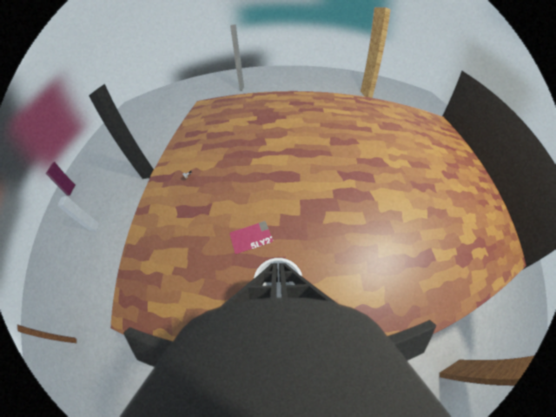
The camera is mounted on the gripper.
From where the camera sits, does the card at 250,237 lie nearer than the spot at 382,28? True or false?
True
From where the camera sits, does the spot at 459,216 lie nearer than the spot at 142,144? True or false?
True
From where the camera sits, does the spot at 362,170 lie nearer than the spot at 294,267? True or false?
False
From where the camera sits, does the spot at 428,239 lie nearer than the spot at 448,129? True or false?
True
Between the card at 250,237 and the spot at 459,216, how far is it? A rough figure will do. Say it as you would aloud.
Sixty-five centimetres
